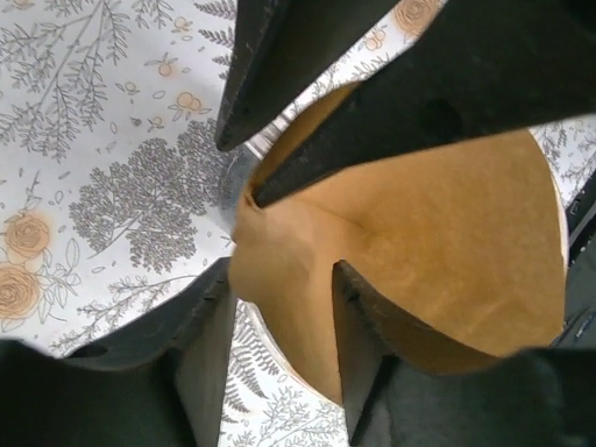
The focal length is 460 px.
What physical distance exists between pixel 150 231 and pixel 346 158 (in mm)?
262

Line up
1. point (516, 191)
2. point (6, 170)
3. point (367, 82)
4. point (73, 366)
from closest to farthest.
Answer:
point (73, 366) < point (367, 82) < point (516, 191) < point (6, 170)

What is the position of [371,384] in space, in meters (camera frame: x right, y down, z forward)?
(0.013, 0.028, 0.079)

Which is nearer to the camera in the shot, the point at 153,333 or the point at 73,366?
the point at 73,366

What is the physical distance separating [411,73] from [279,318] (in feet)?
0.305

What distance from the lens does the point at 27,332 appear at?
0.311 metres

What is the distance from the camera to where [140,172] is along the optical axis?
0.316 meters

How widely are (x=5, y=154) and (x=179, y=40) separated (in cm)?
13.9

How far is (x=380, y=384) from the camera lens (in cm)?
7.3

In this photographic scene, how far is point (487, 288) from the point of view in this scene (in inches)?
6.13

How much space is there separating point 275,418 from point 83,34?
32.3 centimetres

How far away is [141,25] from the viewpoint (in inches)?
11.85

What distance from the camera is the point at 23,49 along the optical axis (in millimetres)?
283

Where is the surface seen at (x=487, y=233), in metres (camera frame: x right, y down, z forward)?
(0.062, 0.003, 0.151)

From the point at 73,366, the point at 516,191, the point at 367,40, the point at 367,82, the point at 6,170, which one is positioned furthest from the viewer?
the point at 367,40

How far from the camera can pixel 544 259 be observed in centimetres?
14.3

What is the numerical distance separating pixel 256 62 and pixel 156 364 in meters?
0.063

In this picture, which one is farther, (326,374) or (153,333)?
(326,374)

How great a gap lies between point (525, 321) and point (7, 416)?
0.148 metres

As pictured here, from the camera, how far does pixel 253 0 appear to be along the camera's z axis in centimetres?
8.6

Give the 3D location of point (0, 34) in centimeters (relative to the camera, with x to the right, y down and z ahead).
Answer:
(-18.9, -12.0, 27.8)

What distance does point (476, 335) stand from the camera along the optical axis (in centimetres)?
14.9

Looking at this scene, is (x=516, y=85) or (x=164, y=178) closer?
(x=516, y=85)
